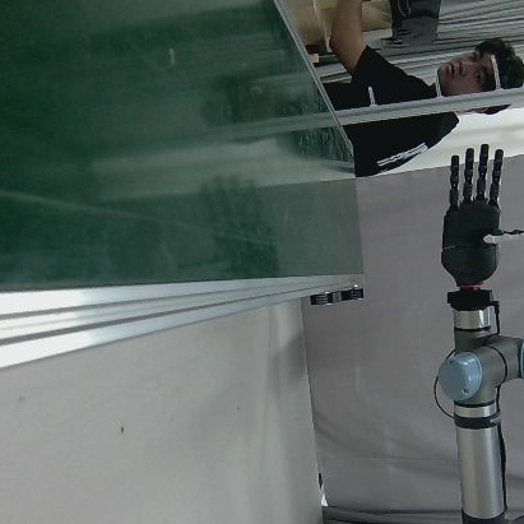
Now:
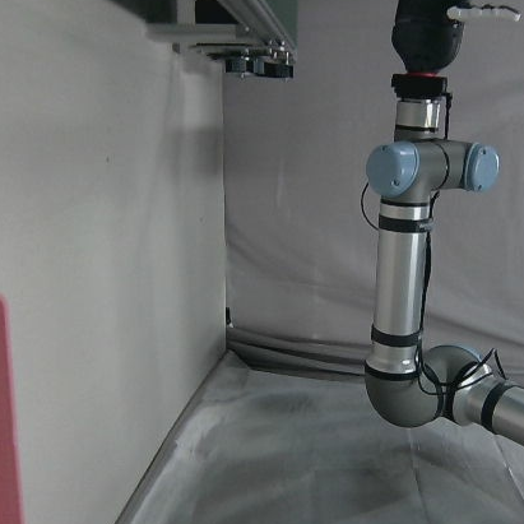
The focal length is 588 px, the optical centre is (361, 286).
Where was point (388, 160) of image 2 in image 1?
[455, 372]
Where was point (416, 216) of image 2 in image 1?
[486, 413]
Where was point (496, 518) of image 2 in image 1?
out of view
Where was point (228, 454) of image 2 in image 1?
out of view
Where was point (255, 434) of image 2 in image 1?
out of view
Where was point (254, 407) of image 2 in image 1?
out of view
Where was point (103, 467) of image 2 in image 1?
out of view
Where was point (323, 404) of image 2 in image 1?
out of view
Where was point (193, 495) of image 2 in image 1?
out of view
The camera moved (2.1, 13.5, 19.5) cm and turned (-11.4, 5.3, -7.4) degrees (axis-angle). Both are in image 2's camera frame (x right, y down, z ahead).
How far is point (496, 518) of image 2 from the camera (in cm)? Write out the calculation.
Match in image 1: out of view, so can't triangulate
Estimated depth ≈ 90.3 cm
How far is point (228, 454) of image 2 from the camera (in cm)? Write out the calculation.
Match in image 1: out of view, so can't triangulate
Estimated depth ≈ 99.1 cm
